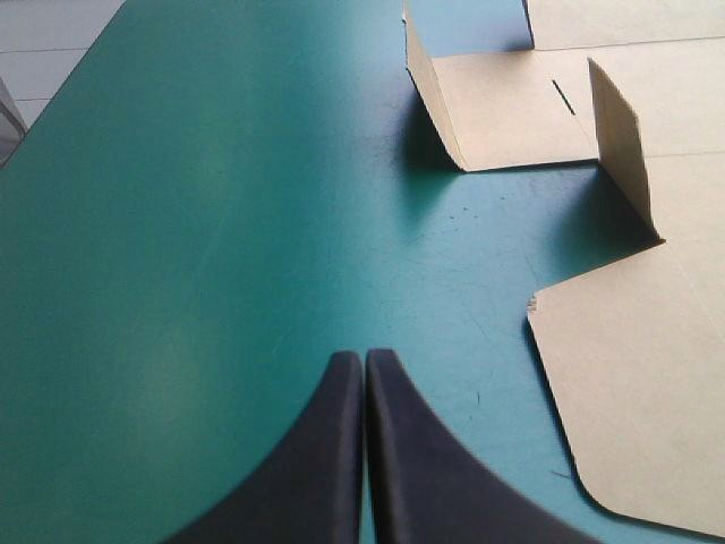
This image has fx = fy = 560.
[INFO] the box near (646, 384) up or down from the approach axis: down
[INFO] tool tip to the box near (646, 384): 23.1 centimeters
